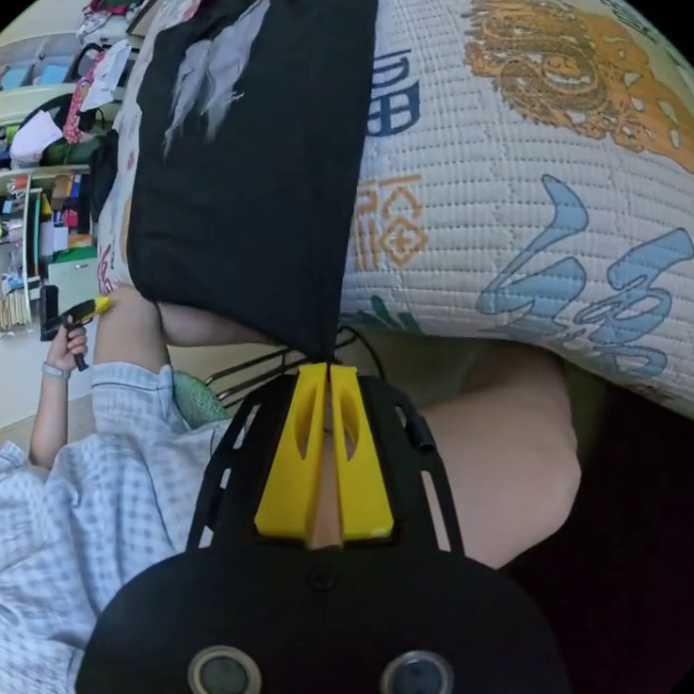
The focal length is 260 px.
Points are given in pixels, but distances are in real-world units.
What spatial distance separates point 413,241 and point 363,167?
0.062 m

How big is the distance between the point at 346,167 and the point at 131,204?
1.586 ft

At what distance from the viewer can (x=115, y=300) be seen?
42.2 cm

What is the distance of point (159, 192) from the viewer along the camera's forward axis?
297mm

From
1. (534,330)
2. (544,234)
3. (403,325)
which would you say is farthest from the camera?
(403,325)

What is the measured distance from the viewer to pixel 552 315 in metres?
0.129

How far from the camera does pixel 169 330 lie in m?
0.451

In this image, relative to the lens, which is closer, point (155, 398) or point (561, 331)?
point (561, 331)

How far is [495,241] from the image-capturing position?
0.130 m

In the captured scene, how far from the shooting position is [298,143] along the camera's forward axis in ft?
0.575

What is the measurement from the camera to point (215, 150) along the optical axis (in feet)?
0.734

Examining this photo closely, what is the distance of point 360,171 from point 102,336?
55.8 centimetres

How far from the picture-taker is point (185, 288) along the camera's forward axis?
330 millimetres

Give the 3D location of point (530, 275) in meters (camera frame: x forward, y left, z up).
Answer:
(0.126, -0.103, 0.042)

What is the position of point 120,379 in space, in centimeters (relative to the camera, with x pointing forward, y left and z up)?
(34.3, 38.5, -4.6)

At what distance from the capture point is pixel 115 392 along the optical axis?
33.2 centimetres

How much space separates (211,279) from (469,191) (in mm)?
277

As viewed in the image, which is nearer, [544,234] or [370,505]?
[370,505]

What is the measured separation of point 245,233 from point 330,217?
10.1cm

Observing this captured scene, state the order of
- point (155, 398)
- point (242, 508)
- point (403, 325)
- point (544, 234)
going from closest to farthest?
point (242, 508) < point (544, 234) < point (403, 325) < point (155, 398)

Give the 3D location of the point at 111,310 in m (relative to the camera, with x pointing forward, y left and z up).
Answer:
(0.411, 0.484, 0.089)

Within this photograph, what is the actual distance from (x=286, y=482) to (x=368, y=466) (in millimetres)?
24

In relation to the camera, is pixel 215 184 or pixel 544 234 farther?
pixel 215 184
